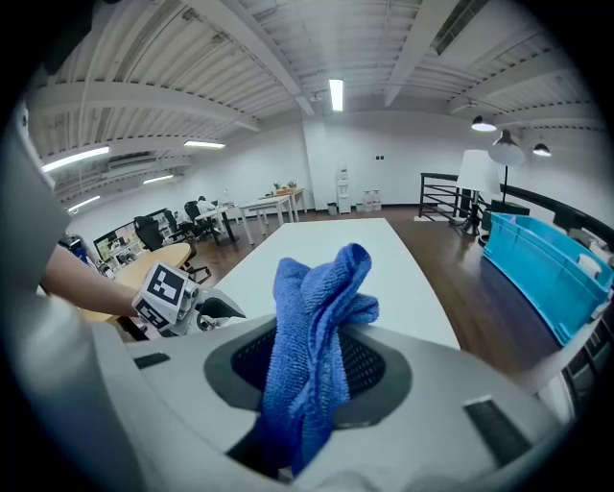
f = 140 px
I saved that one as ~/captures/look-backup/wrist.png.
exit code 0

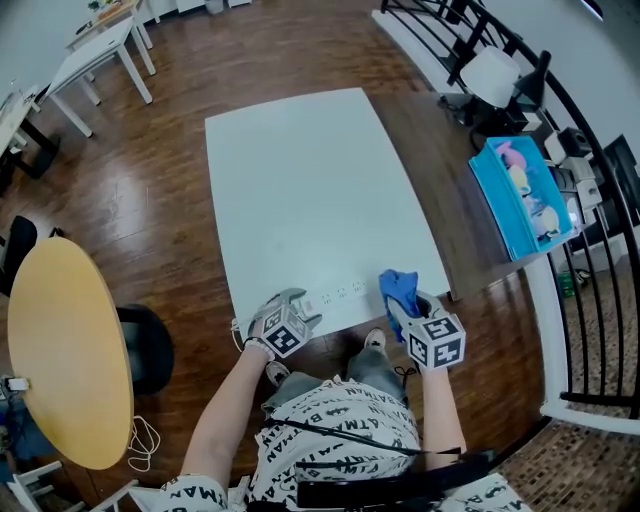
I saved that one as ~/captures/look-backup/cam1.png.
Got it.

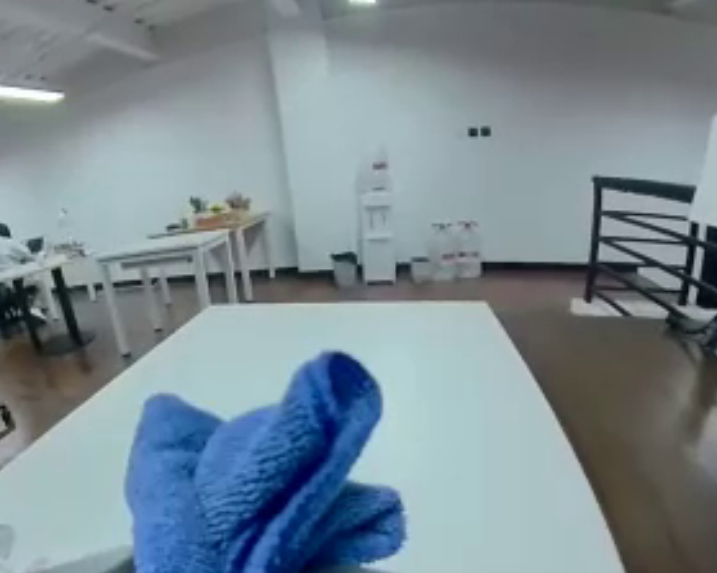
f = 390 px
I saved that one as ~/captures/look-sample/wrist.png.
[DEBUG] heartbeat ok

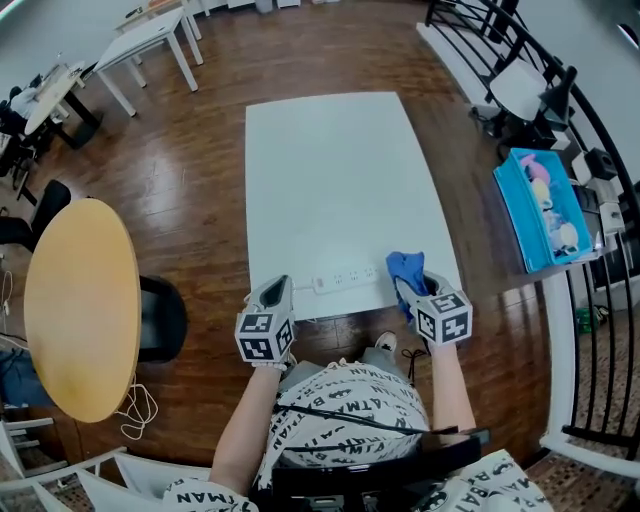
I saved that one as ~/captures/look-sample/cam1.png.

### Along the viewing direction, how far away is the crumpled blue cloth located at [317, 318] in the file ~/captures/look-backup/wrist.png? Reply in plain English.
It's about 0.08 m away.

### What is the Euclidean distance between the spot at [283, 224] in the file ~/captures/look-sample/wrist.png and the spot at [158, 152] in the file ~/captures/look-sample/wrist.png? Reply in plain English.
It comes to 1.66 m.

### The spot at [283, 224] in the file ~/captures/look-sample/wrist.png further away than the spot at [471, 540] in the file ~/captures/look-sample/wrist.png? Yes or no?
yes

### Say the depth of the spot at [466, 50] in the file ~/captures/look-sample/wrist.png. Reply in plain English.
Estimated at 3.56 m.

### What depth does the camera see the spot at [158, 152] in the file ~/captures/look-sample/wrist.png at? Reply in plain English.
3.91 m or so.

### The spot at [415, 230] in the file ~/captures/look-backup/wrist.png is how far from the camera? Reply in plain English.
The camera is 0.57 m from the spot at [415, 230] in the file ~/captures/look-backup/wrist.png.

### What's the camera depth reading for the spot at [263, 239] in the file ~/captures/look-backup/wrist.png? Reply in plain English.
2.99 m.

